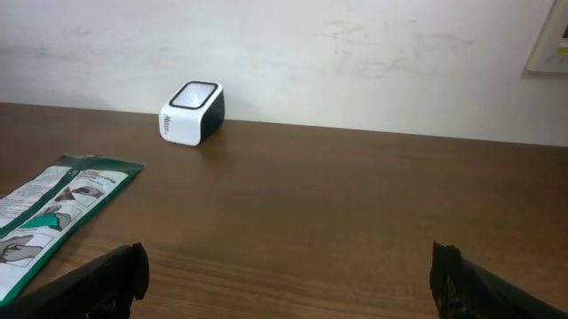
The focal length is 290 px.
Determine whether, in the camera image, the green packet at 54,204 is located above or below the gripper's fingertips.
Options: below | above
above
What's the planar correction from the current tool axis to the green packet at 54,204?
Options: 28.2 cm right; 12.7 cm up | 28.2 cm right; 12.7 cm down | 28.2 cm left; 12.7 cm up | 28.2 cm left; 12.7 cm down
28.2 cm left; 12.7 cm down
